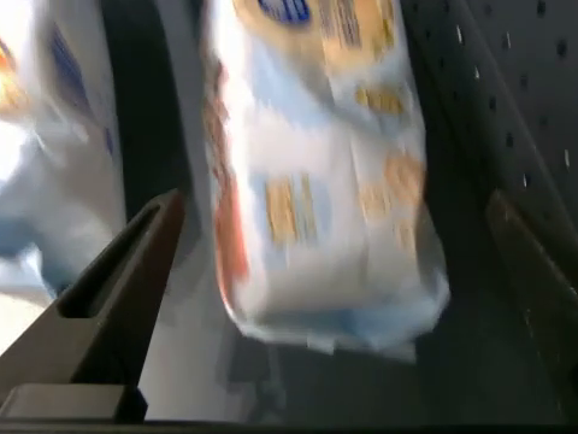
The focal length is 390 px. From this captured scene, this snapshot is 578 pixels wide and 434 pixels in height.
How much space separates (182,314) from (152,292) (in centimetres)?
9.6

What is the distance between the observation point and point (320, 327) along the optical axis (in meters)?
0.128

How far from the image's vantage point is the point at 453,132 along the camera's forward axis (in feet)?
0.907

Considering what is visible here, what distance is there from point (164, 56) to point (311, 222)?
0.570 ft

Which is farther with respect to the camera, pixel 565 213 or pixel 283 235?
pixel 565 213

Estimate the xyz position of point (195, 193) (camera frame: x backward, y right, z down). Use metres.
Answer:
(-0.213, -0.051, -0.012)

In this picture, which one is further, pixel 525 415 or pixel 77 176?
pixel 525 415

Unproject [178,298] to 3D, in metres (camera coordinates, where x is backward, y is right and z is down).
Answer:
(-0.191, -0.053, 0.039)

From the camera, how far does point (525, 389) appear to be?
0.749ft

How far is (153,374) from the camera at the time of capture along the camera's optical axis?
17.9cm

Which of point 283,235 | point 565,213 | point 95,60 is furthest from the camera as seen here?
point 565,213

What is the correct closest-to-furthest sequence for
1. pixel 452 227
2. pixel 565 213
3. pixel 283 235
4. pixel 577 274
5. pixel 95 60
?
pixel 577 274 < pixel 283 235 < pixel 95 60 < pixel 565 213 < pixel 452 227

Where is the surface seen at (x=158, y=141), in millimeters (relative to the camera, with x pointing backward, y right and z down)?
(-222, -73, -41)

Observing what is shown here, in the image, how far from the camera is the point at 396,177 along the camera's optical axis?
131mm

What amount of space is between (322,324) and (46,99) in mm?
104

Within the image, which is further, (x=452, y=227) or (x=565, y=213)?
(x=452, y=227)

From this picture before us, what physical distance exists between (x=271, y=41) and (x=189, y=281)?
4.57 inches

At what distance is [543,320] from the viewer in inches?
3.60

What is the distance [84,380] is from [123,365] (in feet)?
0.051

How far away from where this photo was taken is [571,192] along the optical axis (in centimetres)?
20.5

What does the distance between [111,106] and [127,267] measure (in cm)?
10.8

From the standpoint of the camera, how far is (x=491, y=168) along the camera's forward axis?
0.251m

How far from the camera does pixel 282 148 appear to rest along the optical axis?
0.428ft
